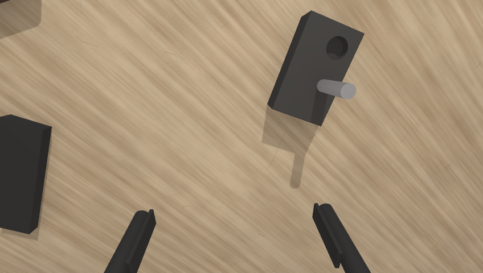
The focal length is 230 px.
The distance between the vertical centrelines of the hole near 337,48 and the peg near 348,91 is 28 mm.
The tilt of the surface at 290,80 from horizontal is 0 degrees.
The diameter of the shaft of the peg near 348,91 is 10 mm.
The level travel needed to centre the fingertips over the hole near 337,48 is 113 mm.
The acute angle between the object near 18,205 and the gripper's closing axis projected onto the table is 69 degrees.
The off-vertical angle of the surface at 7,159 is 90 degrees.
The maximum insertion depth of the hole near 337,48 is 8 mm.
